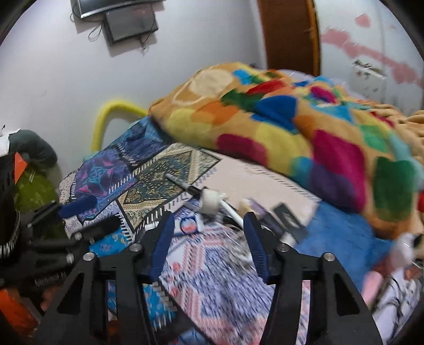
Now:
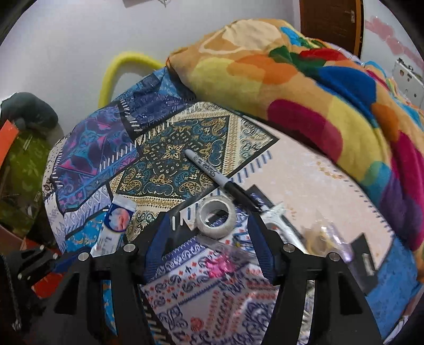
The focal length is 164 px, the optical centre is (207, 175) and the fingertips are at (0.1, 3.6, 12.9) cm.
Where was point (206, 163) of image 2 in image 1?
[178, 179]
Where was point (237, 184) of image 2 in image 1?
[195, 187]
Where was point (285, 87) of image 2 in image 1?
[227, 125]
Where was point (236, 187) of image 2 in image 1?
[195, 189]
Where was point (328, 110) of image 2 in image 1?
[255, 133]
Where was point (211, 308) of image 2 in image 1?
[184, 255]
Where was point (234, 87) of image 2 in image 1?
[195, 130]
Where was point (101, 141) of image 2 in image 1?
[110, 172]
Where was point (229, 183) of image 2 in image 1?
[190, 187]
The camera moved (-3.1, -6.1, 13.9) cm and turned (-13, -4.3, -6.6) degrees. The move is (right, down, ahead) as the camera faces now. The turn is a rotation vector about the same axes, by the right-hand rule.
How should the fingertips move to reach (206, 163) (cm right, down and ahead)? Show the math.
Match in image 1: (178, 179)
Lens distortion: small
With the camera's turn undone = (178, 179) rotated by (13, 4.3, 6.6) degrees = (192, 139)
Shift in y = 139 - 163 = -24 px
Pixels from centre = 139 - 175 = -36 px
Depth = (focal length * move down - pixels from centre * move ahead) / shift = (164 * (-6.1) - (-36) * 13.9) / (-24) = (-1000.4 - (-500.4)) / (-24) = -500 / (-24) = 20.8 cm
Right of the camera = (x - centre x) * depth / focal length = (206 - 207) * 20.8 / 164 = -0.1 cm
Down from the camera = (y - centre y) * depth / focal length = (163 - 175) * 20.8 / 164 = -1.5 cm
Offset = (right, down, depth) - fingertips = (-0.1, -1.5, 20.8) - (0.1, 3.6, 12.9) = (-0.2, -5.1, 7.9) cm
Would closing now pinch that exact spot? no
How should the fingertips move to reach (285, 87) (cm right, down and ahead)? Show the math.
Match in image 1: (227, 125)
Lens distortion: too large to triangulate
Depth ≈ 21.7 cm
Right of the camera ≈ 12.8 cm
Down from the camera ≈ -14.3 cm
Offset = (right, down, depth) - fingertips = (12.8, -14.3, 21.7) - (0.1, 3.6, 12.9) = (12.7, -17.9, 8.8) cm
Would closing now pinch that exact spot? no
